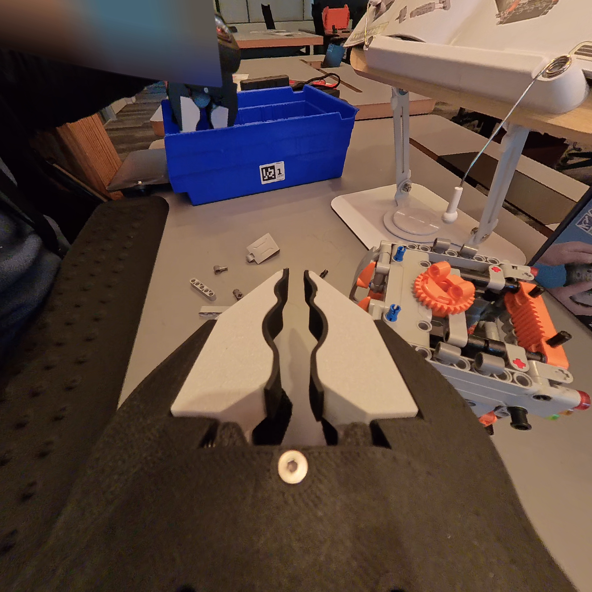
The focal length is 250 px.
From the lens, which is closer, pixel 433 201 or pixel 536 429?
pixel 536 429

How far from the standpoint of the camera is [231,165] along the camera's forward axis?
14.44 inches

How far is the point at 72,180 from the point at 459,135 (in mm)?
810

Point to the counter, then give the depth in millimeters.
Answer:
(288, 224), 358 millimeters

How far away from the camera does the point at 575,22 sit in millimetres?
147

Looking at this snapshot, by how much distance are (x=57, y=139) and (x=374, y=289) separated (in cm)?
71.3

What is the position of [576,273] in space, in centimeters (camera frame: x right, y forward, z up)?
(26.3, 23.3, 2.1)

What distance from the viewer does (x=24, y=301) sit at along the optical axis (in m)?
0.23

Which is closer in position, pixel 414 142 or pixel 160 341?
pixel 160 341

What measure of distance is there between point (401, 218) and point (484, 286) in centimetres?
21.8

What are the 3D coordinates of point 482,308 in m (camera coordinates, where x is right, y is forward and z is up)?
(0.118, 0.158, -0.008)

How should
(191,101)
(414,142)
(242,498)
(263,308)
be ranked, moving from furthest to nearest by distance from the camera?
(414,142) > (191,101) > (263,308) > (242,498)

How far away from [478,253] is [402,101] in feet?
0.65

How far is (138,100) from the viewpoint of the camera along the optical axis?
4162 millimetres

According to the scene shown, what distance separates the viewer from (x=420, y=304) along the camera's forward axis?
13.4 cm

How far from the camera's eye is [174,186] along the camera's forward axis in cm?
36.2

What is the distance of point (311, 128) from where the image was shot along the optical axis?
365 mm

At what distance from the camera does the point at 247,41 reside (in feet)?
4.46
